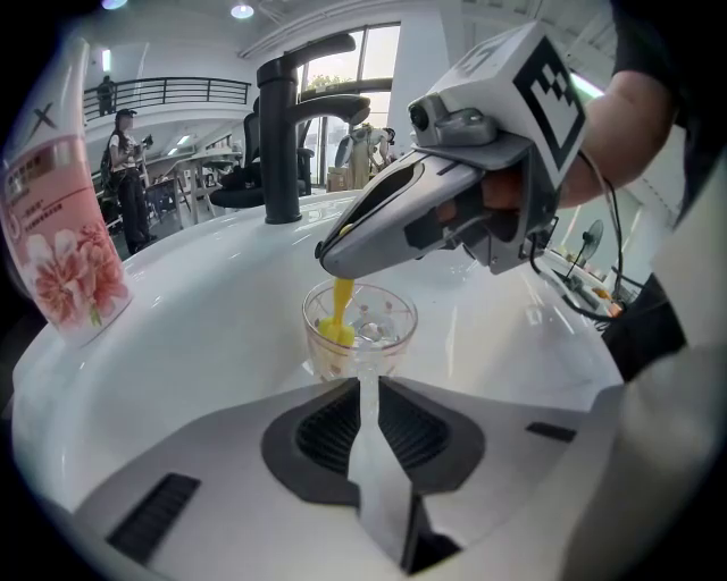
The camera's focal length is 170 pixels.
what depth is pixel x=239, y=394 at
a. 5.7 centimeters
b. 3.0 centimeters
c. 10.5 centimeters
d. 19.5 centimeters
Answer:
c
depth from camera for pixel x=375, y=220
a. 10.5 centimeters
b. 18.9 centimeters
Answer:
a
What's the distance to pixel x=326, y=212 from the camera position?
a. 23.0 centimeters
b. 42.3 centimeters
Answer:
a
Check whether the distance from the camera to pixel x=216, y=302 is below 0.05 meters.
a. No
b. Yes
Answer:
a
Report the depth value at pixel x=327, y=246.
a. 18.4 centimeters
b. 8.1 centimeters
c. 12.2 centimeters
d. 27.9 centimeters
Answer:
c
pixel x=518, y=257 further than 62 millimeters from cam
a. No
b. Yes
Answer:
b
